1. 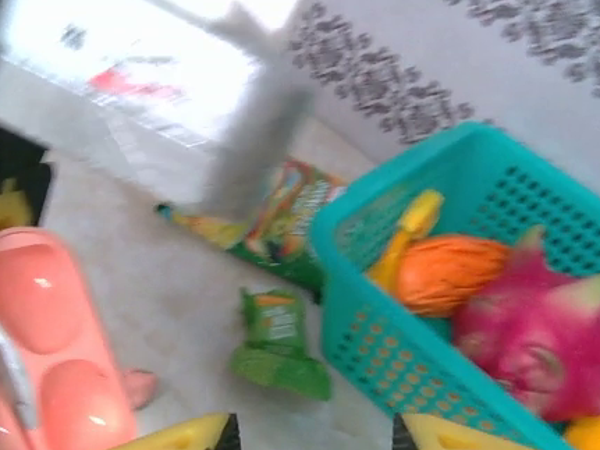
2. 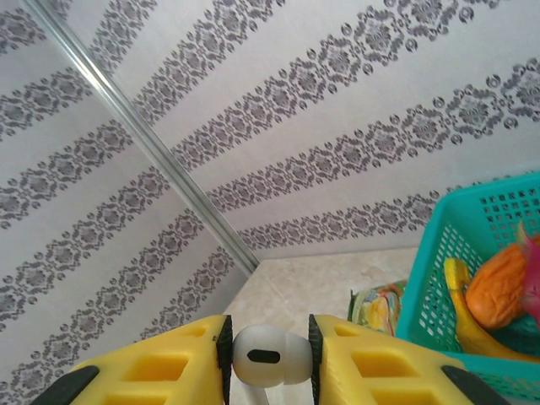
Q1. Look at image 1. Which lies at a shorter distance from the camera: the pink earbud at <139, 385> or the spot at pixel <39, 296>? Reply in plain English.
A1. Of the pink earbud at <139, 385> and the spot at pixel <39, 296>, the lower depth value goes to the spot at pixel <39, 296>.

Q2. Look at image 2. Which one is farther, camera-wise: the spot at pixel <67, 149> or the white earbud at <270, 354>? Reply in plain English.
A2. Measured from the camera, the farther of the spot at pixel <67, 149> and the white earbud at <270, 354> is the spot at pixel <67, 149>.

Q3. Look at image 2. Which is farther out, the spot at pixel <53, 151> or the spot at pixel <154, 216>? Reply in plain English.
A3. As for the spot at pixel <53, 151> and the spot at pixel <154, 216>, the farther away is the spot at pixel <154, 216>.

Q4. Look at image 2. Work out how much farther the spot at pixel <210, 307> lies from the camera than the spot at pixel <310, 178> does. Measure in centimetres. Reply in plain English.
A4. The extra depth of the spot at pixel <210, 307> over the spot at pixel <310, 178> is 22.7 cm.

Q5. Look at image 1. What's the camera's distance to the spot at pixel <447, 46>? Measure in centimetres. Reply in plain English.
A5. The spot at pixel <447, 46> is at a depth of 47.5 cm.

